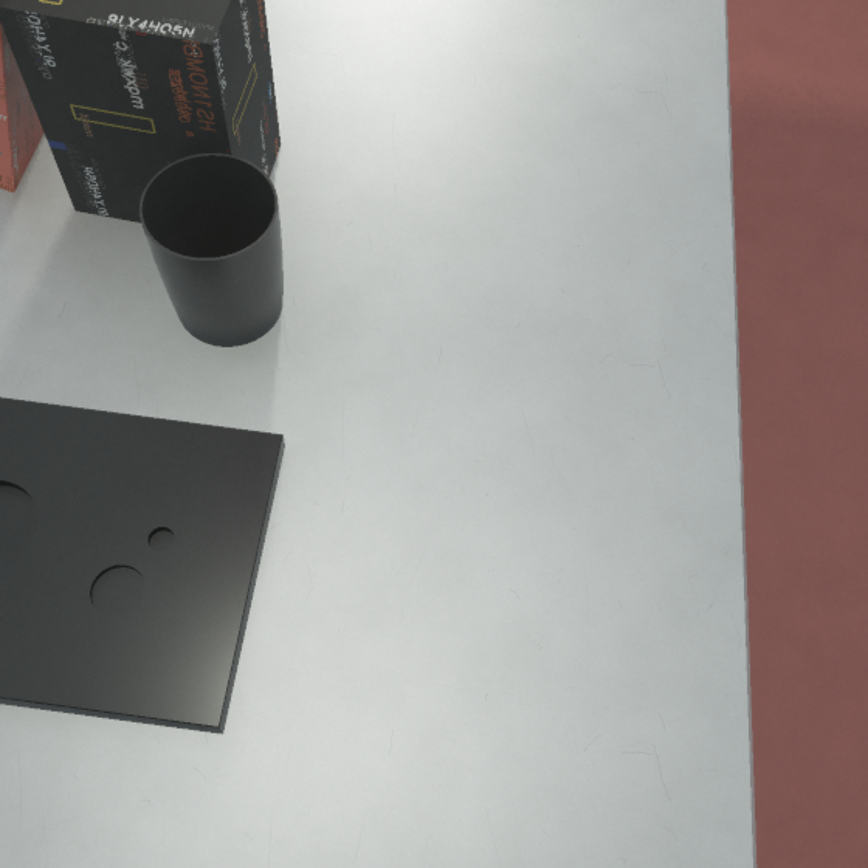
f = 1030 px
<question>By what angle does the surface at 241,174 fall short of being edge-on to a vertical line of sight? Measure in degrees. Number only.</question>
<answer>1</answer>
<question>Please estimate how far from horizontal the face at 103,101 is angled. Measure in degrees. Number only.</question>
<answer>90</answer>
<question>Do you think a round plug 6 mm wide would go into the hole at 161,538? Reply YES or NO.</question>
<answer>YES</answer>
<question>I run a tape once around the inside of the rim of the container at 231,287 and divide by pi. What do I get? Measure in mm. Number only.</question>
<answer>53</answer>
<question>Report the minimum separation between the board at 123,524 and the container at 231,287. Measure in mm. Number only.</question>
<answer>44</answer>
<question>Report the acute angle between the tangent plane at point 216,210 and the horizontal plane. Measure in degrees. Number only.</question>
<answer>87</answer>
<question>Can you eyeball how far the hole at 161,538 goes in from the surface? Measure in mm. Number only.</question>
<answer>4</answer>
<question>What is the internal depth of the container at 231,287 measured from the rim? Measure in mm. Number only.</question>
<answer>64</answer>
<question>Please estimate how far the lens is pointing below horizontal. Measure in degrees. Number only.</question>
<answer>62</answer>
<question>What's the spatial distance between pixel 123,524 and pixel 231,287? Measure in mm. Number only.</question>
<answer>104</answer>
